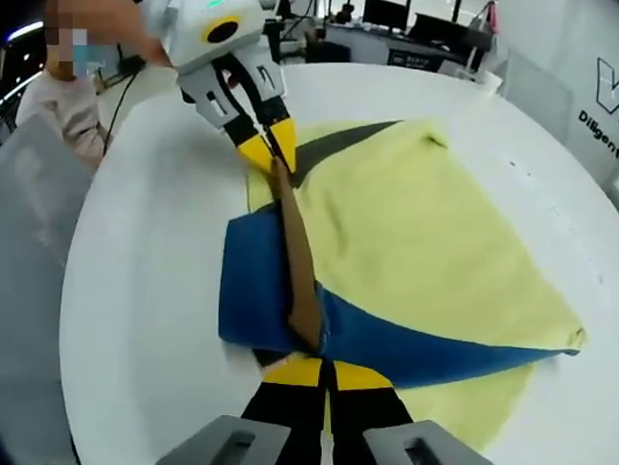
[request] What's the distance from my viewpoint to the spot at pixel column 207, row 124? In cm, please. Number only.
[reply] 29.0
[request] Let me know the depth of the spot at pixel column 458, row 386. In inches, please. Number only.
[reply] 4.0
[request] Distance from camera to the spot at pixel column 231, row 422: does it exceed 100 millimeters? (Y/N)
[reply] N
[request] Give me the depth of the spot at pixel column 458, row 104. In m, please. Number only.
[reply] 0.407
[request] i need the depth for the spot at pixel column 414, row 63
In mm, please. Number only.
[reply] 1622
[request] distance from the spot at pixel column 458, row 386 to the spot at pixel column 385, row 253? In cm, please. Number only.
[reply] 10.1
